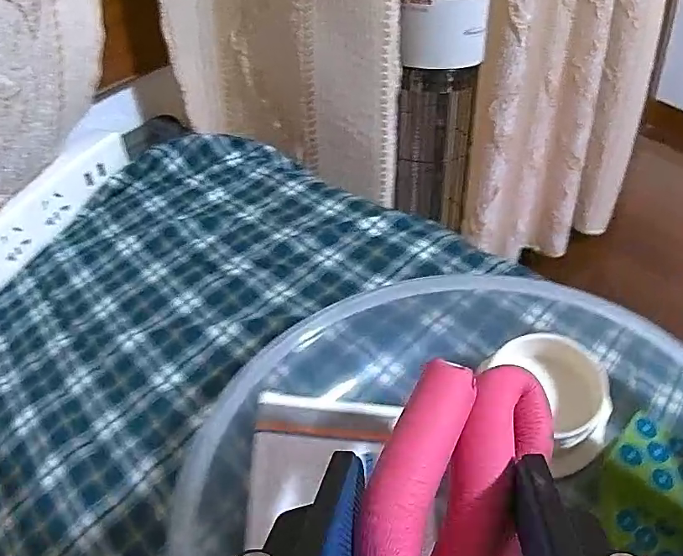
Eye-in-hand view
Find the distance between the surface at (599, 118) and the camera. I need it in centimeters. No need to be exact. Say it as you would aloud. one hundred fifteen centimetres
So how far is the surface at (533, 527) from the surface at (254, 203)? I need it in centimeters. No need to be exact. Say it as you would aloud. thirty centimetres
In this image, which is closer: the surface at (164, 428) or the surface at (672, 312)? the surface at (164, 428)
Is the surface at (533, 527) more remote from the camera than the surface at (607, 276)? no
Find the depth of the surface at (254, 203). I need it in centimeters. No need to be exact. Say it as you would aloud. thirty-five centimetres
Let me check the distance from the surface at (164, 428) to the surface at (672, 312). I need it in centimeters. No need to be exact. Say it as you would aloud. one hundred forty centimetres
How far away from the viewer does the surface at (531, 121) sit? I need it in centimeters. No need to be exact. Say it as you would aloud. ninety-eight centimetres
